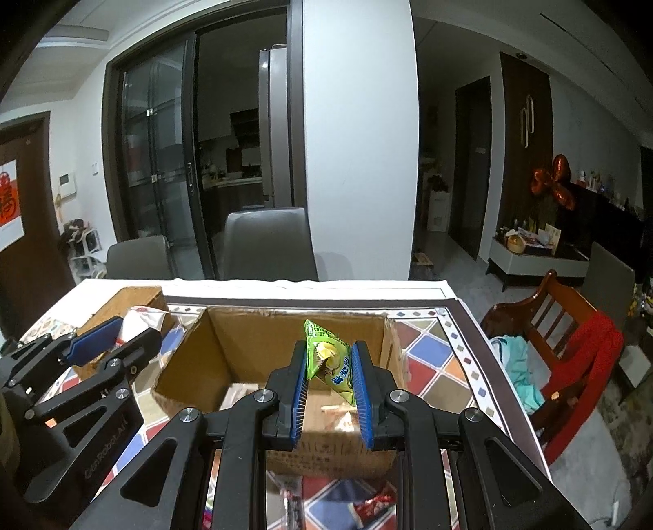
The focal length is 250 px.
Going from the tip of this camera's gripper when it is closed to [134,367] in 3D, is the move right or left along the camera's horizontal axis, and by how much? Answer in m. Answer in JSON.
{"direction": "left", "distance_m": 0.109}

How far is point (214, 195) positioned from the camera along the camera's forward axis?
10.502 feet

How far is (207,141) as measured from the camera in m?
3.06

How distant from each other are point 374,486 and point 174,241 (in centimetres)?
191.0

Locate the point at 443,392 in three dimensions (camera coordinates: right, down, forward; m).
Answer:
(0.178, 0.177, 0.340)

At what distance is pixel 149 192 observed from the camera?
1395 mm

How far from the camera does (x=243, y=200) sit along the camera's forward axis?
326.2cm

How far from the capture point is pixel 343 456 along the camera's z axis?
179 millimetres

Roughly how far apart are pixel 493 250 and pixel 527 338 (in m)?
1.81

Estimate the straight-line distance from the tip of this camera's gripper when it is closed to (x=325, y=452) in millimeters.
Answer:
117

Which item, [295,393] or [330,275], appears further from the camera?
[330,275]

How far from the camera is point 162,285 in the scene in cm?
67.3

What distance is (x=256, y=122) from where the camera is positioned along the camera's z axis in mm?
2937

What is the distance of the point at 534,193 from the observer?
1698 mm

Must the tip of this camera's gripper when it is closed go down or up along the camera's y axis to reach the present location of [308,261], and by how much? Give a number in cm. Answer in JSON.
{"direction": "up", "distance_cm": 11.4}

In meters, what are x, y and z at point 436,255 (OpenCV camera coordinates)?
(1.187, -0.284, 2.647)

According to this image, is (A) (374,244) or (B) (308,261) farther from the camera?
(A) (374,244)

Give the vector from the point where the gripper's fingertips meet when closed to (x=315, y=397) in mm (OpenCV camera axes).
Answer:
(-23, 134, 211)

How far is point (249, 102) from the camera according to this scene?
8.871 feet

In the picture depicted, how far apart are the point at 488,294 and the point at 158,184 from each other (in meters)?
2.75

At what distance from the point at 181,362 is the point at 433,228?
11.785ft

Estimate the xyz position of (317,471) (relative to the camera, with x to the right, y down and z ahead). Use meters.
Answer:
(-0.013, 0.202, 0.211)

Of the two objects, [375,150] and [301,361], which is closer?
[301,361]

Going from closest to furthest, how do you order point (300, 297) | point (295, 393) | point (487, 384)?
point (295, 393)
point (487, 384)
point (300, 297)

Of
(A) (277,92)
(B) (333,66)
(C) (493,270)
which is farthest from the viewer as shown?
(C) (493,270)

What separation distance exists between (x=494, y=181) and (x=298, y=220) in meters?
2.13

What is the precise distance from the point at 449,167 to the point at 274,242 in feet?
10.15
